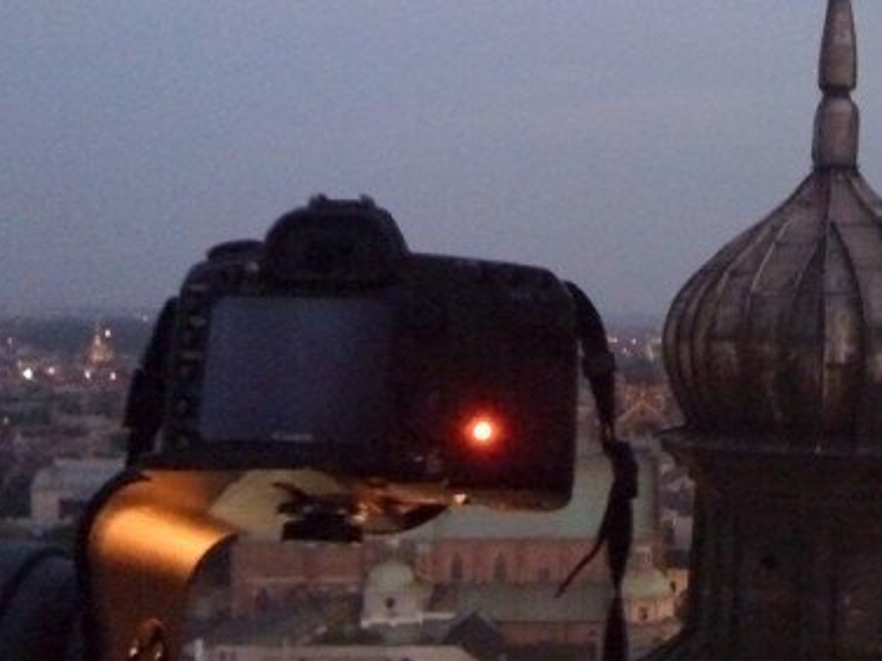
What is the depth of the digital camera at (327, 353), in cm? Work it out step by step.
Edges: (159, 323), (578, 370)
Physical size ~ 19.0 cm
Apparent size = sqrt((578 - 159)**2 + (370 - 323)**2) = 422 px
Focal length ~ 1970 px
Depth = focal length * physical size / apparent size = 1970 * 19.0 / 422 = 88.7 cm
